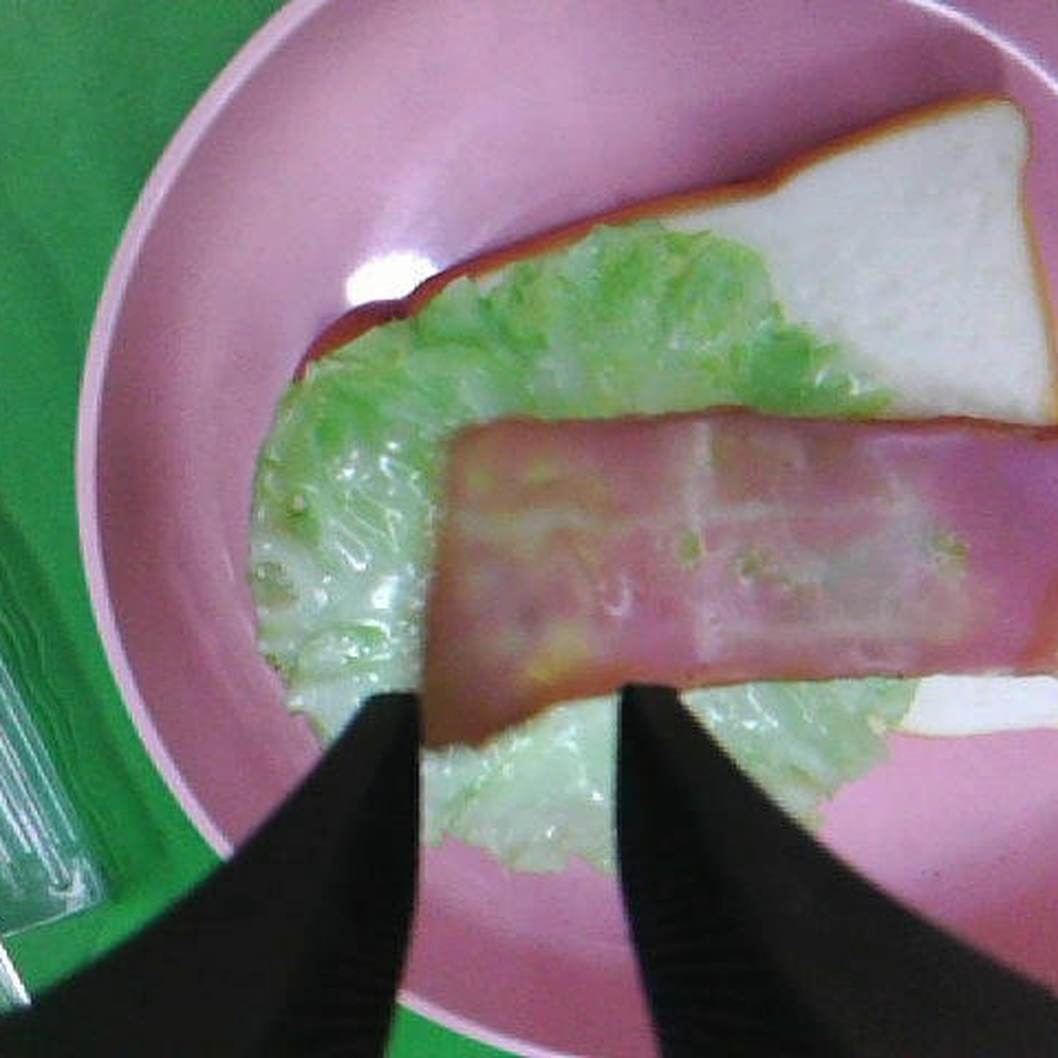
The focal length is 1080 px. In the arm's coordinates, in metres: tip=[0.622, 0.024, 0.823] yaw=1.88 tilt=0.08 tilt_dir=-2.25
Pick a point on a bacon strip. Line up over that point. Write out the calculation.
Bacon strip: pixel (699, 549)
Where the gripper would land: (519, 600)
Gap right in the picture ≈ 0.028 m
Gap up in the picture ≈ 0.008 m
Picture right, in the arm's axes = (cos(yaw), sin(yaw)) = (cos(1.88), sin(1.88)) = (-0.304, 0.953)
Picture up, in the arm's axes = (-sin(yaw), cos(yaw)) = (-0.953, -0.304)
Move = gap right × picture right + gap up × picture up = 0.028 × (-0.304, 0.953) + 0.008 × (-0.953, -0.304) = (-0.016, 0.024) m
Goal = tip + move = (0.622, 0.024) + (-0.016, 0.024) = (0.606, 0.048) m
Distance to move = √((-0.016)² + 0.024²) = 0.029 m
Lined up before moving (within 0.02 m)? 0.029 ≥ 0.02, so no
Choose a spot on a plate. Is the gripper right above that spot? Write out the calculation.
Plate: pixel (375, 144)
Where the gripper would land: (519, 600)
Gap right in the picture ≈ -0.026 m
Gap up in the picture ≈ 0.066 m
Picture right, in the arm's axes = (cos(yaw), sin(yaw)) = (cos(1.88), sin(1.88)) = (-0.304, 0.953)
Picture up, in the arm's axes = (-sin(yaw), cos(yaw)) = (-0.953, -0.304)
Move = gap right × picture right + gap up × picture up = -0.026 × (-0.304, 0.953) + 0.066 × (-0.953, -0.304) = (-0.055, -0.045) m
Goal = tip + move = (0.622, 0.024) + (-0.055, -0.045) = (0.567, -0.021) m
Distance to move = √((-0.055)² + (-0.045)²) = 0.071 m
Lined up (within 0.02 m)? 0.071 ≥ 0.02, so no
